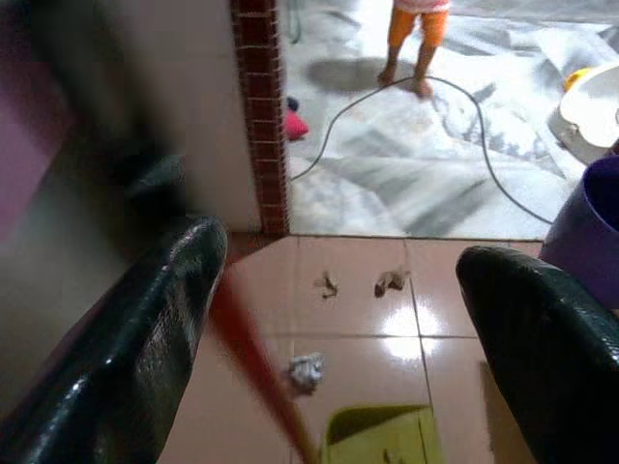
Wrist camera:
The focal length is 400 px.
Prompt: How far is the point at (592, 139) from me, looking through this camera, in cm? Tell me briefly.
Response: In camera coordinates, the point at (592, 139) has a depth of 122.0 cm.

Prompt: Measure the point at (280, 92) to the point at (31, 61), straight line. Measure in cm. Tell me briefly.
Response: As the crow flies, the point at (280, 92) to the point at (31, 61) is 38.5 cm.

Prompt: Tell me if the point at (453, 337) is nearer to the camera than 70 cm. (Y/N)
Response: N

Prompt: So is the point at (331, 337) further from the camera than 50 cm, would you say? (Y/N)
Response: Y

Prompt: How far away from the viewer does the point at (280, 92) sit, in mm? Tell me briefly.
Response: The point at (280, 92) has a depth from the camera of 744 mm.

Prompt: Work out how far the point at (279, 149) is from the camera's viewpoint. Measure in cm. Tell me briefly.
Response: In this image, the depth of the point at (279, 149) is roughly 85.0 cm.

